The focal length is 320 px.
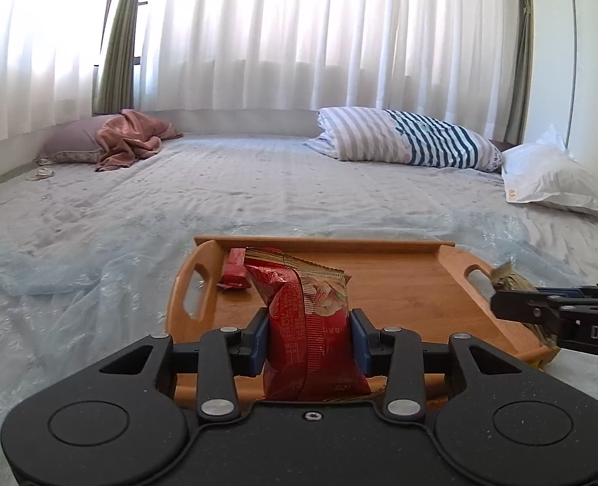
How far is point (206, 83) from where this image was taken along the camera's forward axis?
4.835ft

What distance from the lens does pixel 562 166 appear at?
0.808 m

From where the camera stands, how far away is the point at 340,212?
592 millimetres

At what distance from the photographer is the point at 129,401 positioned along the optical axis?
57 mm

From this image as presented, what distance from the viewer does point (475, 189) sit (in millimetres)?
974

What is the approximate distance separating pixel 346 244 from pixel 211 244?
0.588 feet

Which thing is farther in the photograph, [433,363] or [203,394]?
[433,363]

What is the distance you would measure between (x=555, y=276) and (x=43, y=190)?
1.154 meters

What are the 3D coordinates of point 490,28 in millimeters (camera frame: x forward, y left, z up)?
(1346, -1150, 1314)

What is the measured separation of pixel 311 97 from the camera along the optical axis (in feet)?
5.068

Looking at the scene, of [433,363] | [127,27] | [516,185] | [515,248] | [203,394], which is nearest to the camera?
[203,394]

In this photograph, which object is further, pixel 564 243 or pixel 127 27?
pixel 127 27

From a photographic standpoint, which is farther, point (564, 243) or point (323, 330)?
point (564, 243)

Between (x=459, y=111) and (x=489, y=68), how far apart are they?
0.380 meters

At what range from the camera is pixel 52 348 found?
200mm

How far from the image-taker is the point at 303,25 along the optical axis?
1369 mm

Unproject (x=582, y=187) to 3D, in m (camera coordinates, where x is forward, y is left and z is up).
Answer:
(0.764, -0.985, 0.190)

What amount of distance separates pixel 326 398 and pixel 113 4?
181.1cm

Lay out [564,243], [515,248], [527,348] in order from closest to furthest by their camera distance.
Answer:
[527,348] → [515,248] → [564,243]

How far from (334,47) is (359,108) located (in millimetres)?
429

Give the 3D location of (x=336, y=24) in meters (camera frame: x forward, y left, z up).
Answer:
(1.373, -0.181, 1.137)

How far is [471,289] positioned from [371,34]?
5.147 ft

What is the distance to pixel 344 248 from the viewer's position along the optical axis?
431mm
